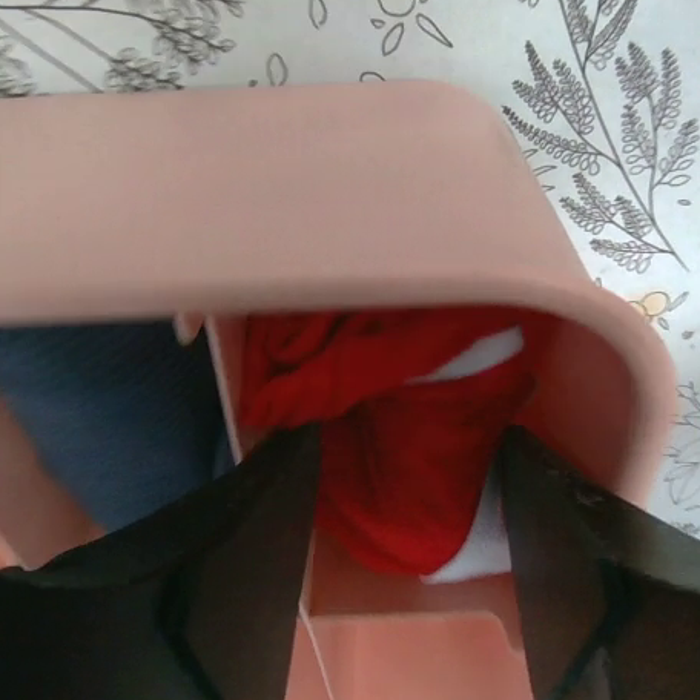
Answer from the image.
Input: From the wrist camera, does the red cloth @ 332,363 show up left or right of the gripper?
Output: Pretty sure it's left.
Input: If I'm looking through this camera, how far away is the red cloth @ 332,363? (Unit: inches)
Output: About 4.7 inches.
